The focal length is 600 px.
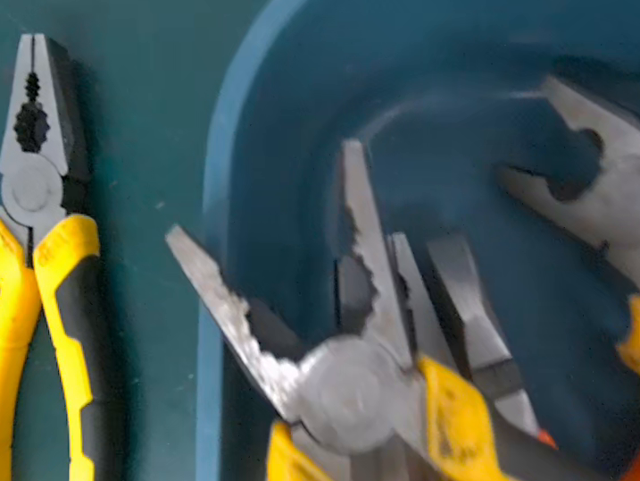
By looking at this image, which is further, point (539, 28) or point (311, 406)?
point (539, 28)

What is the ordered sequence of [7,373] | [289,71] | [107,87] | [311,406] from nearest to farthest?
[311,406] → [289,71] → [7,373] → [107,87]

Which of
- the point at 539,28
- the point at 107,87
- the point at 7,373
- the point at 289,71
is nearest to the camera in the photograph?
the point at 289,71

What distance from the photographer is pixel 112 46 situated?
0.693ft

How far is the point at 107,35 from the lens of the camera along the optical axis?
0.212m

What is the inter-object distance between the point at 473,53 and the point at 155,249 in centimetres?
11.1

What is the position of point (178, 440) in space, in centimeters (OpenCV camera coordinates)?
(-4.8, 6.2, 19.2)

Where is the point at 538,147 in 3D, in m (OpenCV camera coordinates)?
(0.061, -0.023, 0.178)

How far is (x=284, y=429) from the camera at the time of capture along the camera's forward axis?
11.0 centimetres

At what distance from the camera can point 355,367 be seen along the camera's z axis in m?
0.111

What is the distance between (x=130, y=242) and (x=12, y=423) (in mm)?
74

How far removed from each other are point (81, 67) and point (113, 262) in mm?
63

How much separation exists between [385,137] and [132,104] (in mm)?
87

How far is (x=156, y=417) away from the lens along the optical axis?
0.194m

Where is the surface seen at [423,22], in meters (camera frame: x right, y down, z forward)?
(0.024, -0.047, 0.154)

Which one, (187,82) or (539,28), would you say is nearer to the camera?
(539,28)

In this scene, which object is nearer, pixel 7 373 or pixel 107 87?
pixel 7 373

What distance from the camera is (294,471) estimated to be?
4.20 inches

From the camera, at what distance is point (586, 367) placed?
0.173 metres

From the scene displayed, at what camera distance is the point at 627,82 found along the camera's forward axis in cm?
17.2

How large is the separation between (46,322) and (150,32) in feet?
0.319

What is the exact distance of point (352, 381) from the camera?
0.361ft
